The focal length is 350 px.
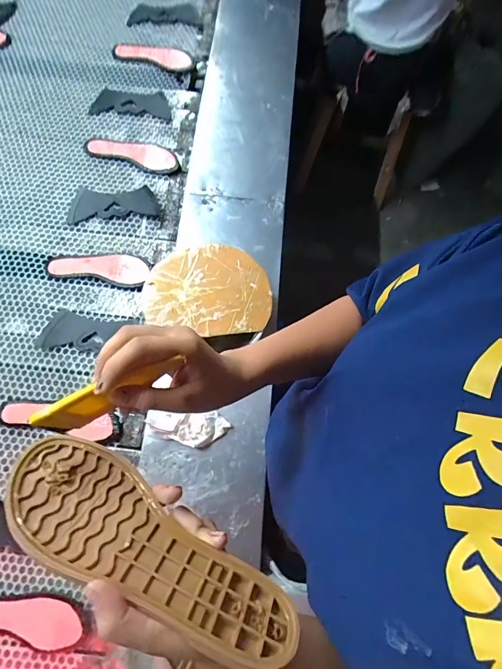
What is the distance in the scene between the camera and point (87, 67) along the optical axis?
38.78 inches

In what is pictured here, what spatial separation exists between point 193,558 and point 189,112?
986 millimetres

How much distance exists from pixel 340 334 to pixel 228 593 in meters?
0.260

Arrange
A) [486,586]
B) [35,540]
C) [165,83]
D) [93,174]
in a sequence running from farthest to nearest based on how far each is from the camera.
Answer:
[165,83] → [93,174] → [35,540] → [486,586]

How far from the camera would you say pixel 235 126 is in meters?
0.898

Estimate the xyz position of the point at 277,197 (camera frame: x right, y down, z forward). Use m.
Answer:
(0.060, -0.317, 0.813)

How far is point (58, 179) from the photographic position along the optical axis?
84.7 cm

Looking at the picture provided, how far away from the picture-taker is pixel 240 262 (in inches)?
26.99

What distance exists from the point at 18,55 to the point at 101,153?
0.458 m

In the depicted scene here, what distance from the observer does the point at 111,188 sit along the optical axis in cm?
84.2

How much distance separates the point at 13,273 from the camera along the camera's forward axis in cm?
76.9

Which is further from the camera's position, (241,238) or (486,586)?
(241,238)

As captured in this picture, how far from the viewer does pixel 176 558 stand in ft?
0.838

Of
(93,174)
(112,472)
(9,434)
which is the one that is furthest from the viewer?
(93,174)

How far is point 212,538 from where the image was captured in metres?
0.266

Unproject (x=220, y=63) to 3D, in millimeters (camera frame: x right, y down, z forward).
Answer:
(-84, -752, 972)

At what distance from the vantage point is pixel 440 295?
25.4 cm

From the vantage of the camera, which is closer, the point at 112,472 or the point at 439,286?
the point at 439,286

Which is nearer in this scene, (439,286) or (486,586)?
(486,586)

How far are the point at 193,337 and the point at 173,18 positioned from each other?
4.163 ft

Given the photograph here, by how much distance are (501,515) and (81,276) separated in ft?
2.663

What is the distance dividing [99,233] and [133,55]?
0.588m

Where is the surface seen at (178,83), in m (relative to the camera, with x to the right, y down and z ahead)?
(-0.196, -0.685, 0.957)
